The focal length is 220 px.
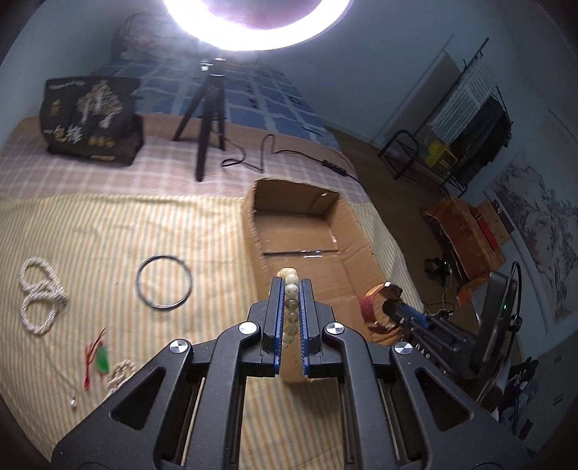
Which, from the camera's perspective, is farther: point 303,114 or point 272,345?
point 303,114

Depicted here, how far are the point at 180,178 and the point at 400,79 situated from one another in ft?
6.760

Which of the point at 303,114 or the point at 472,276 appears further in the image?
the point at 472,276

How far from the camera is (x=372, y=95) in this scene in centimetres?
162.1

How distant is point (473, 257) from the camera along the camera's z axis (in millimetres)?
1165

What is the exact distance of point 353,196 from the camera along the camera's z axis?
1.715ft

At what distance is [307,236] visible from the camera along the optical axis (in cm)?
36.0

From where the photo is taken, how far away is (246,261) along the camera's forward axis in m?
0.292

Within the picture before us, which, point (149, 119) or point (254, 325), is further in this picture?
point (149, 119)

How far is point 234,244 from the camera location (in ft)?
0.980

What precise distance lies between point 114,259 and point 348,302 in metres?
0.326

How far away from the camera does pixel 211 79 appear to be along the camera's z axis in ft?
0.881

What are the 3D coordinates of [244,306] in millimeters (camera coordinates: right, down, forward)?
(-54, 94, 252)

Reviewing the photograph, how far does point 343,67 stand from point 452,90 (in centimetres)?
95.1

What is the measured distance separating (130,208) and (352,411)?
1.078 ft

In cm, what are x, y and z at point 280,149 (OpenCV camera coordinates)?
(-2.2, -18.7, 51.4)

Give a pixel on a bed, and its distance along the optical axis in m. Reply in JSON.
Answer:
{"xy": [108, 224], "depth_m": 0.223}

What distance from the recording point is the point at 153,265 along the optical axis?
0.231 meters
